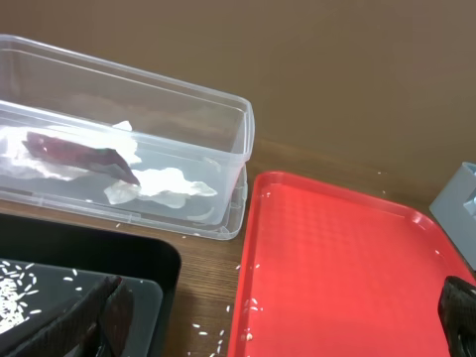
**Question:** Does the black tray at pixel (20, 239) appear on the right-hand side relative to the gripper?
**Answer:** Nope

**Question:** What's the distance to the black tray from the camera position (centimetres)? Use a full sentence.
**Answer:** The black tray is at a depth of 25.4 centimetres.

